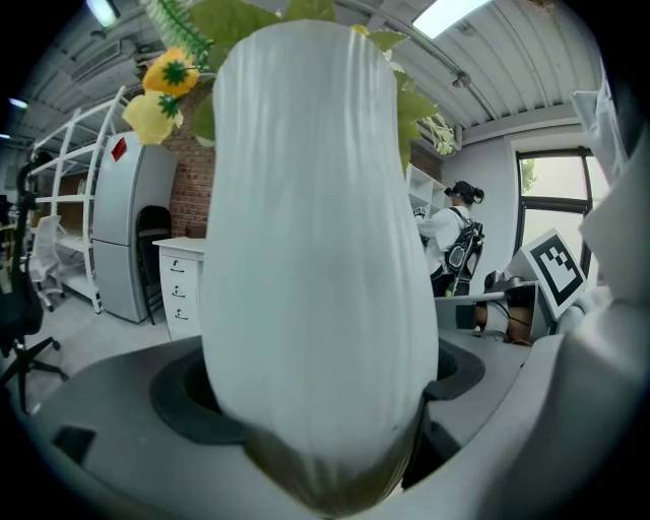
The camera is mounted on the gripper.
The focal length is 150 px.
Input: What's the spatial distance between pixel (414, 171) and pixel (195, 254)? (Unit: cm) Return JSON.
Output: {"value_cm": 224.3}
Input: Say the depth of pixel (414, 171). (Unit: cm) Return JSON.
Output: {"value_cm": 150.0}
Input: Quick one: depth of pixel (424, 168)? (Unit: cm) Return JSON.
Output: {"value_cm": 187.8}
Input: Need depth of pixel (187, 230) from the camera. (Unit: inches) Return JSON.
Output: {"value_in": 42.8}
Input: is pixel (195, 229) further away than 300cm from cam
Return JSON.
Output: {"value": false}
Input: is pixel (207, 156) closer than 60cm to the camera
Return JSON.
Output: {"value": false}
